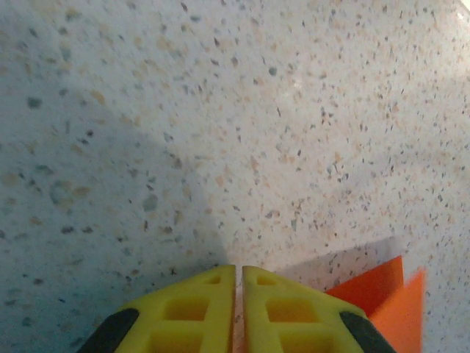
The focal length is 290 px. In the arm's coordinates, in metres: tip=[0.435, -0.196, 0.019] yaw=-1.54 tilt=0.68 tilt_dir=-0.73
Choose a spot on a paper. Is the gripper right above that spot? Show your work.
Paper: at (378, 290)
Where the gripper would land: (231, 276)
Offset right in the image ≈ 0.075 m
Offset up in the image ≈ -0.018 m
Image right, in the arm's axes = (cos(yaw), sin(yaw)) = (cos(-1.54), sin(-1.54)) = (0.031, -1.000)
Image up, in the arm's axes = (-sin(yaw), cos(yaw)) = (1.000, 0.031)
Move = offset right · image right + offset up · image up = 0.075 · (0.031, -1.000) + (-0.018) · (1.000, 0.031) = (-0.016, -0.076) m
New position = tip + move = (0.435, -0.196) + (-0.016, -0.076) = (0.419, -0.272) m
Length of the move = √((-0.016)² + (-0.076)²) = 0.078 m
Lined up (within 0.02 m)? 0.078 ≥ 0.02, so no
